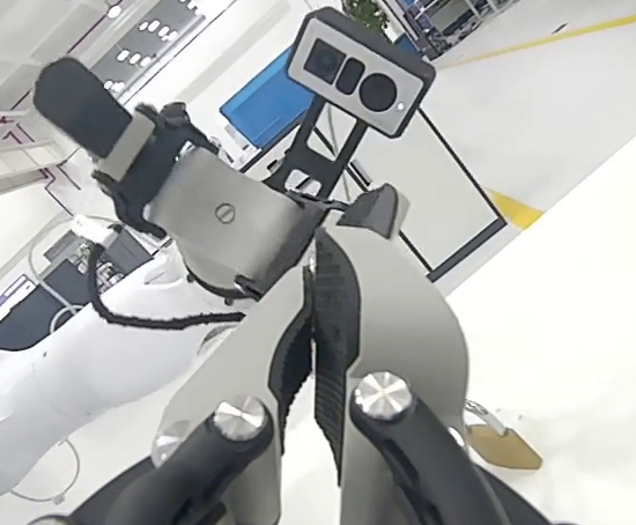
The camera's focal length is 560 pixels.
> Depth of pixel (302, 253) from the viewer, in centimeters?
23.4 centimeters
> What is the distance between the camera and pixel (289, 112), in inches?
71.8 inches
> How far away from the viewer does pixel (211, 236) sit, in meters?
0.225 meters
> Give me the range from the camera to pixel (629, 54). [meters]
2.848 meters
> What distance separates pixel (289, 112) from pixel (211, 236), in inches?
65.9 inches
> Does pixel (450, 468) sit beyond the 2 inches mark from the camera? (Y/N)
Y
